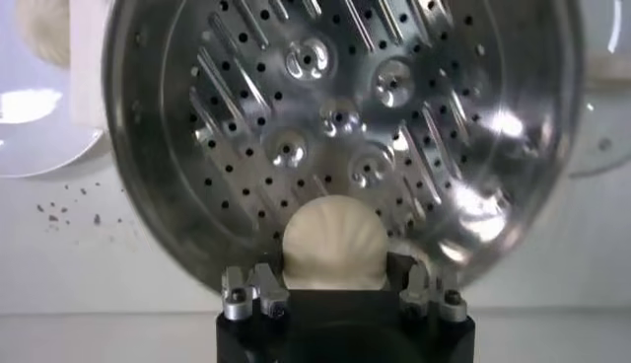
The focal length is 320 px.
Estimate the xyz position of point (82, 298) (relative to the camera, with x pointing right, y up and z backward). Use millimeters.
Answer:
(-335, -163, -452)

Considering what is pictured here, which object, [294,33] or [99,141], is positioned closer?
[294,33]

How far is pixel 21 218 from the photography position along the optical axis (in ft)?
1.341

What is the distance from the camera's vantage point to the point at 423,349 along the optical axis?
126 mm

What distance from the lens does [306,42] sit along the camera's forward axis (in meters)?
0.242

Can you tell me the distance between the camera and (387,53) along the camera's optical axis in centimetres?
24.7

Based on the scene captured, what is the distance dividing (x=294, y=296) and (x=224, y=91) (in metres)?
0.163

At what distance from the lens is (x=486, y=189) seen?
0.255 metres

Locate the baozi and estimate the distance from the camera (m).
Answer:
[333, 244], 0.210 m

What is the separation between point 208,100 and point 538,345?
562 millimetres

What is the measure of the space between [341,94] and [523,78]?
0.135 m

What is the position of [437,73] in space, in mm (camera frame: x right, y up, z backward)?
(92, 85, -250)

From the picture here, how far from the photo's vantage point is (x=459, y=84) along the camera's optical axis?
0.821 ft

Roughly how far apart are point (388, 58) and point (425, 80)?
33mm

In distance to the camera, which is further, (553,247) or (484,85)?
(553,247)

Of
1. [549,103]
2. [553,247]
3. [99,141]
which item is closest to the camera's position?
[549,103]

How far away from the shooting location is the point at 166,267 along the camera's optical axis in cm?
44.6

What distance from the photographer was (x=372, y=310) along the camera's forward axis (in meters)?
0.147
